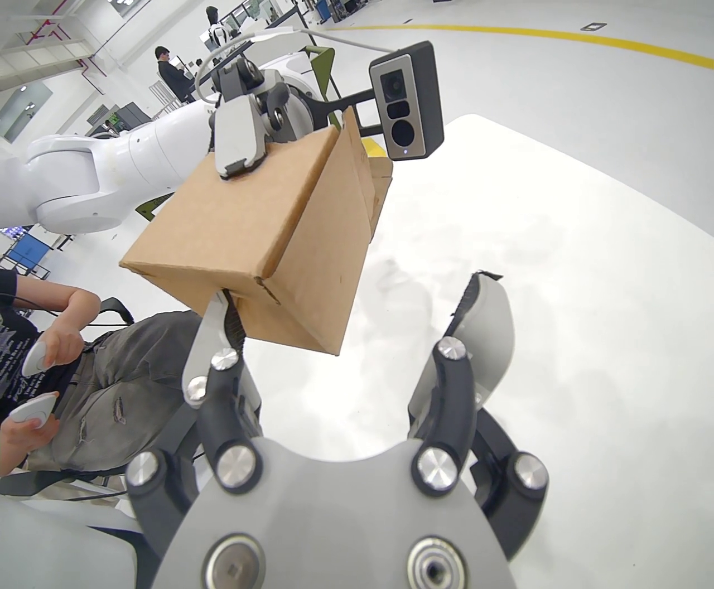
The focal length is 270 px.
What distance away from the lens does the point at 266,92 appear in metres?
0.147

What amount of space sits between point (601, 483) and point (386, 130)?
12.24 inches

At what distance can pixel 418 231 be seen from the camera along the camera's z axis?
0.395 metres

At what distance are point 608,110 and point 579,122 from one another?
12.9 centimetres

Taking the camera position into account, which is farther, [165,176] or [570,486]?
[165,176]

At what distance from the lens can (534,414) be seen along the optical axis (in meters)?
0.223

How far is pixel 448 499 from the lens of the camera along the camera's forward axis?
0.051 meters

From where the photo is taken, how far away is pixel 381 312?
357mm

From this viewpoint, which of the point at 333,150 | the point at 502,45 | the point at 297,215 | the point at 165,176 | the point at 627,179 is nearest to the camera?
the point at 297,215

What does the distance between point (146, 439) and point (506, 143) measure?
0.963m

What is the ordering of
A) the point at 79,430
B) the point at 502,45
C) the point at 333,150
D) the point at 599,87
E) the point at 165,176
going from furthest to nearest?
the point at 502,45
the point at 599,87
the point at 79,430
the point at 165,176
the point at 333,150

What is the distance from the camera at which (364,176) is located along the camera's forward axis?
17.1 centimetres

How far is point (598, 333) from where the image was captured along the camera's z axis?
0.229m

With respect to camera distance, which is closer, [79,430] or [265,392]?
[265,392]

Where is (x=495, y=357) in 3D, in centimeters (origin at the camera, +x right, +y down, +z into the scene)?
(4.3, 2.3, 7.7)

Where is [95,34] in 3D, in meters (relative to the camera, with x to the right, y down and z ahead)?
(-3.601, -3.479, 3.261)

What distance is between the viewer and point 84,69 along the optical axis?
10.893 ft

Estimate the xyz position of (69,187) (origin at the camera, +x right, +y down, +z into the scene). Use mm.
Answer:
(-341, -112, 299)

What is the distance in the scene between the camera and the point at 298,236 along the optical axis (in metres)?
0.104

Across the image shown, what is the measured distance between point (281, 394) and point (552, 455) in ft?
1.017

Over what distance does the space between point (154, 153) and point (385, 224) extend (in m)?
0.316

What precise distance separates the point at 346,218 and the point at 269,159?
4.7 cm
